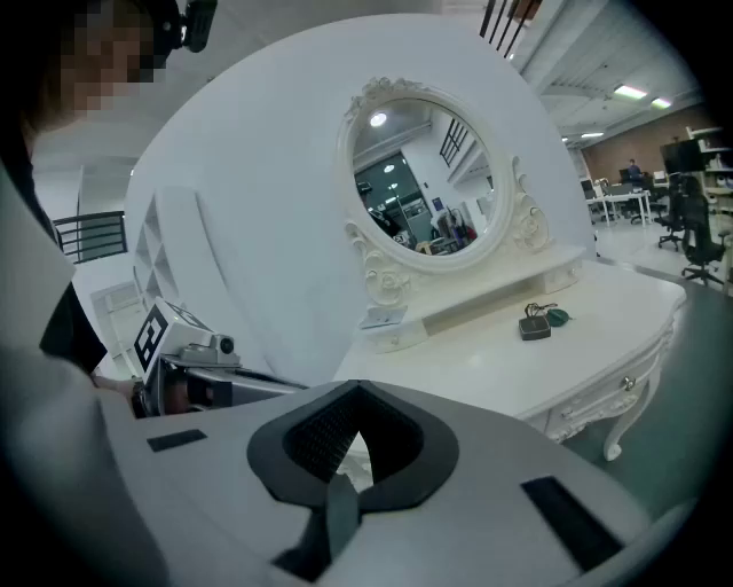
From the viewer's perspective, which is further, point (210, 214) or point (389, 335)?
point (210, 214)

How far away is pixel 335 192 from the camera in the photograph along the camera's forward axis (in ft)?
1.83

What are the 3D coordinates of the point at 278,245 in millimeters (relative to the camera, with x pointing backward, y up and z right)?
(-657, 199, -354)

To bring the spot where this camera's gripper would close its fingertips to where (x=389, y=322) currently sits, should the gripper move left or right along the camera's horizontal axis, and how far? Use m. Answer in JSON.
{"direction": "right", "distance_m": 0.077}

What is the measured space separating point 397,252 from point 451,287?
0.21 metres

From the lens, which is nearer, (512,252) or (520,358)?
(520,358)

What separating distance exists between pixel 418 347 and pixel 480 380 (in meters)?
0.21

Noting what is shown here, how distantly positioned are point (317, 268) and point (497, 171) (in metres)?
0.71

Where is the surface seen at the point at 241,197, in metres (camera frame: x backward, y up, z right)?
(-0.635, 0.443, -0.568)

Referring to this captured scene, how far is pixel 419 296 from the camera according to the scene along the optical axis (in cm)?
55.9

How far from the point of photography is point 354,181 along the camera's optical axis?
51.5cm

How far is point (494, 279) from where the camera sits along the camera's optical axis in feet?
1.44

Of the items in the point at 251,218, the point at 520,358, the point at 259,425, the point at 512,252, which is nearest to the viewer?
the point at 259,425

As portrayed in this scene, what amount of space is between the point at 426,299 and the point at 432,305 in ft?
0.22

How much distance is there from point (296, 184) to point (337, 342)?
661mm

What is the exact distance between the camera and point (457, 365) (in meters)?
0.34

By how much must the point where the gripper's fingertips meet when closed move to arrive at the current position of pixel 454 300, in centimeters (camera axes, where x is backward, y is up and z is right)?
(-32.5, 3.5, 24.4)

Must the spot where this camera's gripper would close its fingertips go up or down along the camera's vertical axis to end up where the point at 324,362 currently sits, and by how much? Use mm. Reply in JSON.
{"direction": "down", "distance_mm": 267}

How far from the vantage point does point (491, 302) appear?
490mm

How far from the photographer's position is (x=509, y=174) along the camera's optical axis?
382mm

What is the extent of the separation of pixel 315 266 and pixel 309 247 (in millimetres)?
78

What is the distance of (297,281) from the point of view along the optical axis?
2.236 feet

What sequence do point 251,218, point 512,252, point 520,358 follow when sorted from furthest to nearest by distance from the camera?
point 251,218, point 512,252, point 520,358

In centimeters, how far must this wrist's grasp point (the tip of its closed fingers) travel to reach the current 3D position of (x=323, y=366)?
74.9

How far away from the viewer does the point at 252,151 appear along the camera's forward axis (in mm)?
569

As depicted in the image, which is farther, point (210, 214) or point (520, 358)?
point (210, 214)

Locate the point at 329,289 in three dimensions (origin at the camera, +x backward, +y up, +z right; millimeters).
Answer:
(-662, 18, -138)
